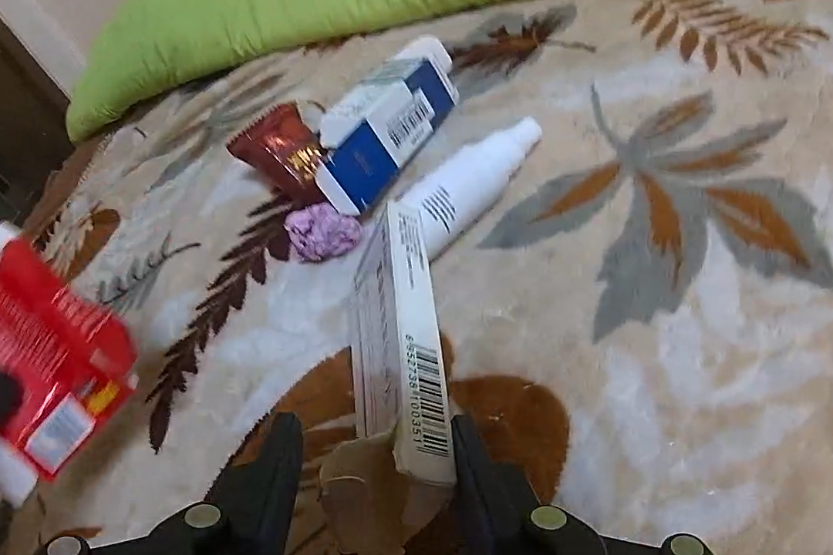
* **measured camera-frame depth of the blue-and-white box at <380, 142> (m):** 0.234
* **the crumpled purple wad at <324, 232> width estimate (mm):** 35
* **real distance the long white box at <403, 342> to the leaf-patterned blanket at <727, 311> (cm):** 11.8
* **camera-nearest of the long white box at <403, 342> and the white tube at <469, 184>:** long white box
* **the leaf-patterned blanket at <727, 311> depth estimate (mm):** 133
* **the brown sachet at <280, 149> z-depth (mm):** 250
